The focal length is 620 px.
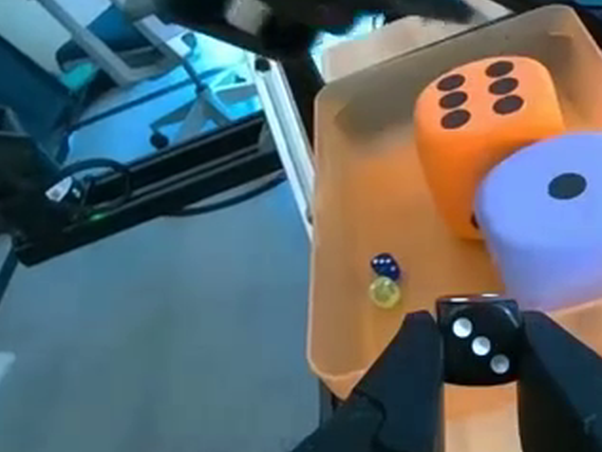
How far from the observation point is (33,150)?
1.759 feet

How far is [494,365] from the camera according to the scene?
0.314 feet

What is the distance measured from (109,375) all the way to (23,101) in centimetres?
156.1

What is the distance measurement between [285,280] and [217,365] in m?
0.29

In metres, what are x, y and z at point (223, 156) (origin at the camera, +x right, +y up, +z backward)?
(-0.062, 0.059, -0.541)

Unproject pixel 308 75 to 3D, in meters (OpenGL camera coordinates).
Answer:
(0.007, 0.113, -0.466)

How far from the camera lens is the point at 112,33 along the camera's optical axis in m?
2.08

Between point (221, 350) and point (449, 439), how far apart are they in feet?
4.55

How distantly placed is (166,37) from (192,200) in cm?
156.7

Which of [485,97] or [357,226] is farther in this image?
[357,226]

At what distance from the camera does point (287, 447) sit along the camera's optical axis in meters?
1.32

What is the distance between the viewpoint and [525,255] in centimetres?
24.3

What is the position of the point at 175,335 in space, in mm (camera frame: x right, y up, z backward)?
(-328, -297, -1762)

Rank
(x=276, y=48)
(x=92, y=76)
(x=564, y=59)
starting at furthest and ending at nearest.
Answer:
(x=92, y=76)
(x=564, y=59)
(x=276, y=48)

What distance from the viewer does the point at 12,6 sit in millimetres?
2784

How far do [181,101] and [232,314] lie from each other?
1205 mm

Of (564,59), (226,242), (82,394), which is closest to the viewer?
(564,59)

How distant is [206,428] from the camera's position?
1471mm

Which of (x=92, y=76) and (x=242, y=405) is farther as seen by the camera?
(x=92, y=76)

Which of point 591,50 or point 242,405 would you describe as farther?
point 242,405

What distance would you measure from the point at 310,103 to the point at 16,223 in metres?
0.27

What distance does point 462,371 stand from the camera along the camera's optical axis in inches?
3.82

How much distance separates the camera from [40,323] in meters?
2.10
